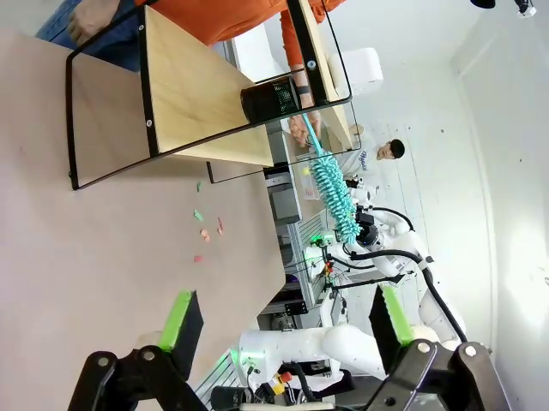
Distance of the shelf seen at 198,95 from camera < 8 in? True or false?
False
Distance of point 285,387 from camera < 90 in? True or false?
True
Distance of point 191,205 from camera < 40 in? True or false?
True
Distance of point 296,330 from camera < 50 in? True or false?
True
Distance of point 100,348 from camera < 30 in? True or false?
True
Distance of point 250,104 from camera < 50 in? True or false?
True
